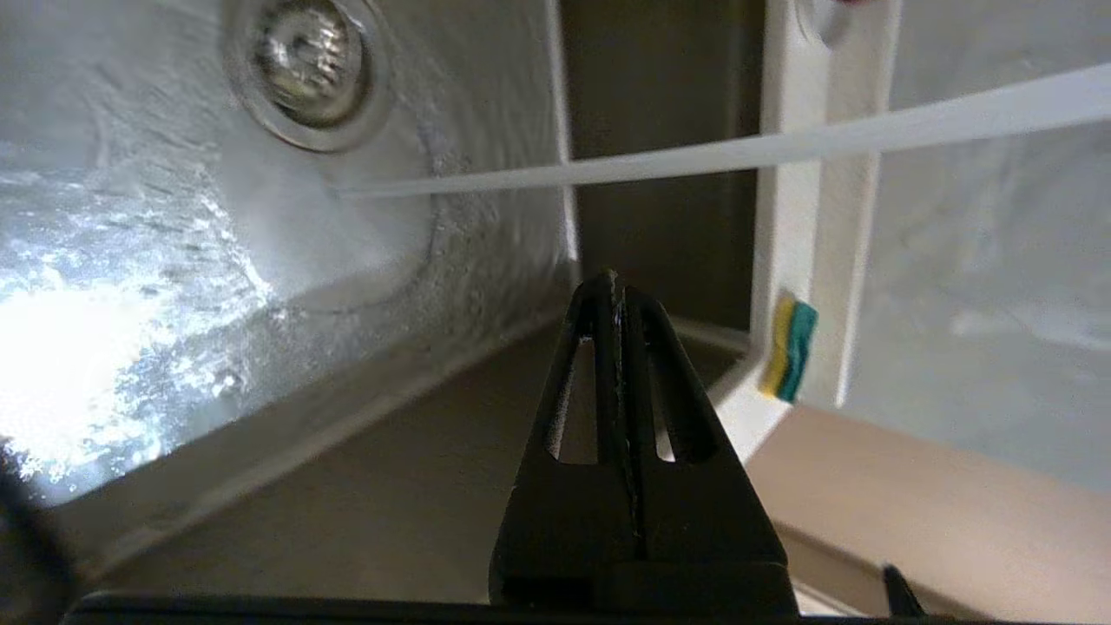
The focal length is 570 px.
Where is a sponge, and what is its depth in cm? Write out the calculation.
Position in the image: (789, 350)
Opposite edges: (776, 397), (800, 299)
Apparent span = √((800 − 776)² + (397 − 299)²) = 101 px
Physical span ≈ 9.5 cm
Distance from the camera = focal length × physical span ÷ apparent span = 570 × 9.5 ÷ 101 = 53.6 cm
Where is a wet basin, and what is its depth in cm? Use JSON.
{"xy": [261, 226], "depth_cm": 41.4}
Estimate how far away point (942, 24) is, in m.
0.458
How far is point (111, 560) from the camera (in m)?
0.356
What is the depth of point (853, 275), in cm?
56.2
